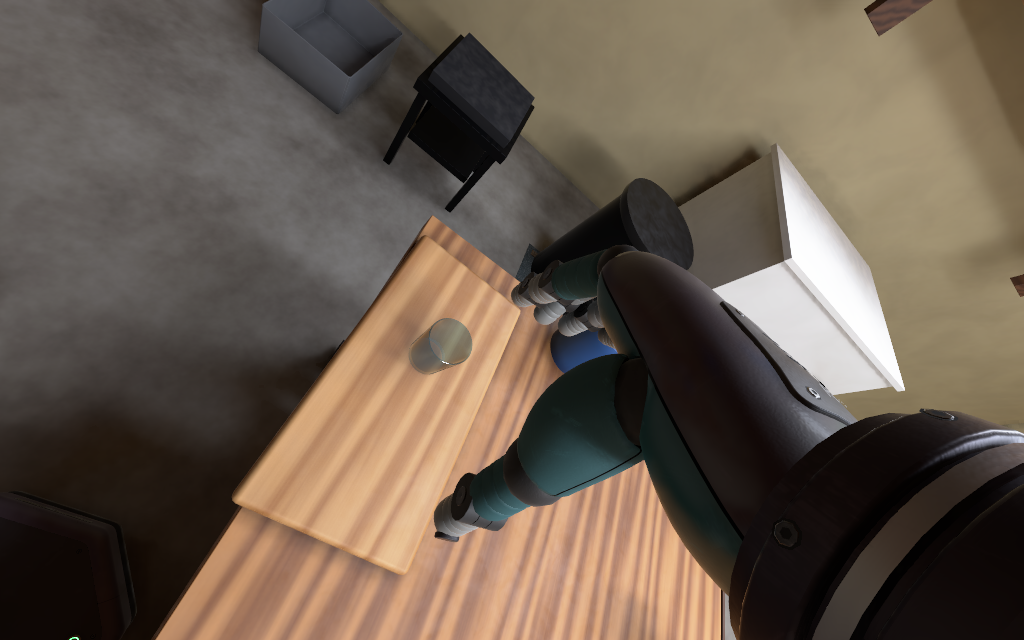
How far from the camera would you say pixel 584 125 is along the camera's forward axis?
7.927ft

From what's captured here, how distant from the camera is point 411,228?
185.7 cm

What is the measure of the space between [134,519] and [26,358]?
1.660 ft

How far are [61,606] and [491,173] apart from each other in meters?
2.227

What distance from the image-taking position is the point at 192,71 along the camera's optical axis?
1505mm

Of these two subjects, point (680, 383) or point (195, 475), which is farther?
point (195, 475)

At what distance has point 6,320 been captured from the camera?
3.380 ft

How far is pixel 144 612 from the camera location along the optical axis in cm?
100.8

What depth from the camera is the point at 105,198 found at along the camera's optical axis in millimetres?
1230

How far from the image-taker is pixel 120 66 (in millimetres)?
1369

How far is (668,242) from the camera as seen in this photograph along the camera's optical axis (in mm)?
1784

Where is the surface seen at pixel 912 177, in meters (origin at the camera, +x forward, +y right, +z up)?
(2.104, 2.143, 0.762)

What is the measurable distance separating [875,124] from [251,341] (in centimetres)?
297.3

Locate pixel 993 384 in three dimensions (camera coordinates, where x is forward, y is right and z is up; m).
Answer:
(3.027, 3.706, -0.496)

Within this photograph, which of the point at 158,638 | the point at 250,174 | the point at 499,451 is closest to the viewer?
the point at 158,638

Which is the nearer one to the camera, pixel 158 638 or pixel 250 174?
pixel 158 638

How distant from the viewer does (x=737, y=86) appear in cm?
202.1

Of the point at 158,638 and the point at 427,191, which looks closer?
the point at 158,638

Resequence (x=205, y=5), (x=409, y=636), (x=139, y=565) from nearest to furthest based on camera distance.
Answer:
(x=409, y=636) < (x=139, y=565) < (x=205, y=5)

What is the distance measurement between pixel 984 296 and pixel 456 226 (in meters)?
3.339

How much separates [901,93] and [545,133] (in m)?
1.759

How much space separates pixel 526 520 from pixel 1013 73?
273.2 cm

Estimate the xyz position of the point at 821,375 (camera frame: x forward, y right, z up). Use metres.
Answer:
(2.059, 1.621, -0.291)
